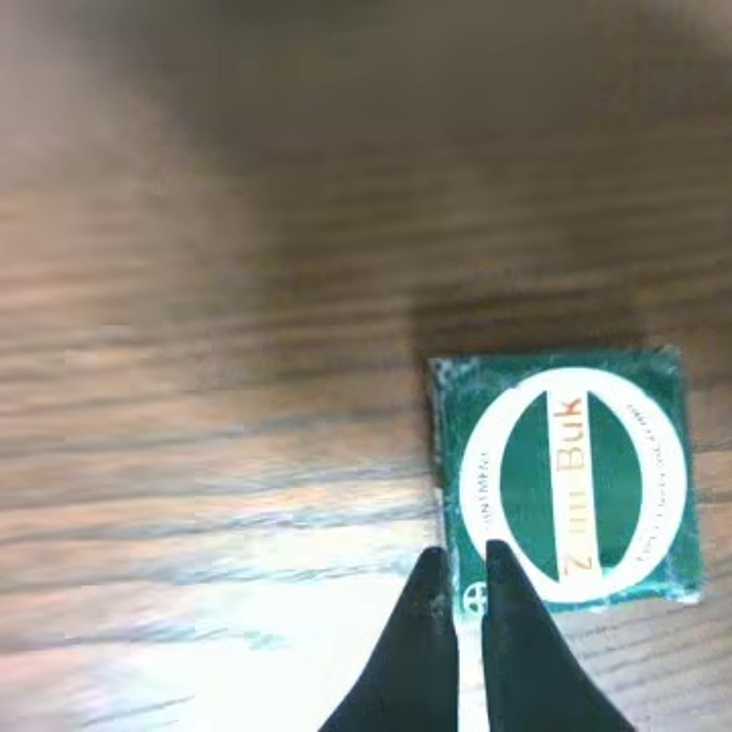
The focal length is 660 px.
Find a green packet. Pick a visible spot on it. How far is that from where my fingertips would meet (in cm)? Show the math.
Where the fingertips would meet: at (447, 605), depth: about 9.5 cm
Green packet: at (562, 450), depth: about 15.6 cm
Forward = object depth - fingertip depth = 15.6 - 9.5 = 6.1 cm
Right of the fingertips: about 2.7 cm
Down from the fingertips: about -1.4 cm
Straight-line distance = sqrt(forward^2 + right^2 + down^2) = sqrt(6.1^2 + 2.7^2 + (-1.4)^2) = 6.8 cm
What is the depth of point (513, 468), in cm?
15.4
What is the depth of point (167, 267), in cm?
17.3
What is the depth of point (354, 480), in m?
0.176
